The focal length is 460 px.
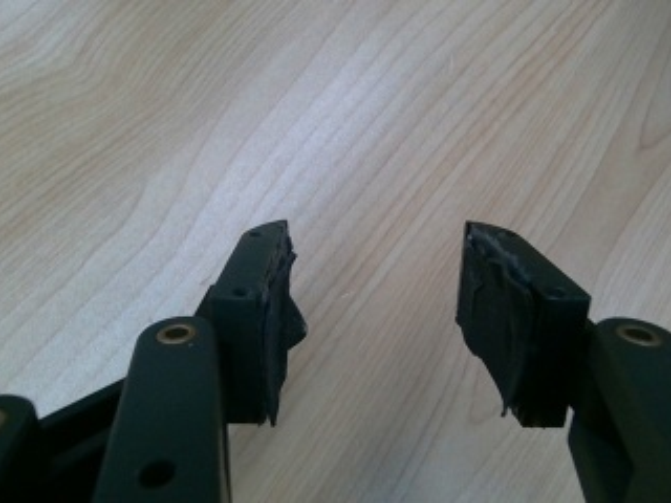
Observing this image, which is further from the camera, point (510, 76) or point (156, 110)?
point (510, 76)

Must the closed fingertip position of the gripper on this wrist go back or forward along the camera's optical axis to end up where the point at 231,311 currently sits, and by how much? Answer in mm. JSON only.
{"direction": "back", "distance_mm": 36}

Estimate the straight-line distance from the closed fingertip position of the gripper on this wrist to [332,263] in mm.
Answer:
40

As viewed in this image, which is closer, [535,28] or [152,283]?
[152,283]

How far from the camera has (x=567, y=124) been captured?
0.178 m

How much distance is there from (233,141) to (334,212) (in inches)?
1.65

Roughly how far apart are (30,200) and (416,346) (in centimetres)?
13.0

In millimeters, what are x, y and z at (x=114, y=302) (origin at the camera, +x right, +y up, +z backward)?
(-67, -16, -137)

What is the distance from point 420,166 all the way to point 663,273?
10.0 centimetres

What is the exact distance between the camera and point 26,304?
13.3 cm

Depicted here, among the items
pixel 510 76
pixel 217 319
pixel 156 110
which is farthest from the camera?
pixel 510 76

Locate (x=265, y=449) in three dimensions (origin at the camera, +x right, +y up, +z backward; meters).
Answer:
(-0.021, -0.059, -0.135)

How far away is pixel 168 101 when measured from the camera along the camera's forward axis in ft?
0.506

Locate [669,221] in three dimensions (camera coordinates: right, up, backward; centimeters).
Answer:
(12.9, 1.2, -17.5)

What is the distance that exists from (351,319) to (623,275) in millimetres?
103

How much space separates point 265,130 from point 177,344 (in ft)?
0.342

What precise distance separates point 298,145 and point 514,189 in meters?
0.080

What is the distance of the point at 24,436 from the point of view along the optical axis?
5.5 centimetres

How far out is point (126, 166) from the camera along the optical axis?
0.482 ft

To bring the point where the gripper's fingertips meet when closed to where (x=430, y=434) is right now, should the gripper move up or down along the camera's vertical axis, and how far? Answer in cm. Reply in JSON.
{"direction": "down", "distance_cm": 5.6}

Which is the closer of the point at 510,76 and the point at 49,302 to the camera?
the point at 49,302

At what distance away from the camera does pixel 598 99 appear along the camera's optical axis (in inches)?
7.20

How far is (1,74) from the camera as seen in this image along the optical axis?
147 millimetres

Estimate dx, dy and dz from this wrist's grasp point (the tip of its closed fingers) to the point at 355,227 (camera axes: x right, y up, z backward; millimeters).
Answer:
(-2, 10, -43)

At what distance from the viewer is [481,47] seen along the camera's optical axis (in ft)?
0.589

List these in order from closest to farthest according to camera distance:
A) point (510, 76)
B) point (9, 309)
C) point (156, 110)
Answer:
point (9, 309) → point (156, 110) → point (510, 76)

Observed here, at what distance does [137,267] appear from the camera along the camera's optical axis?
141mm
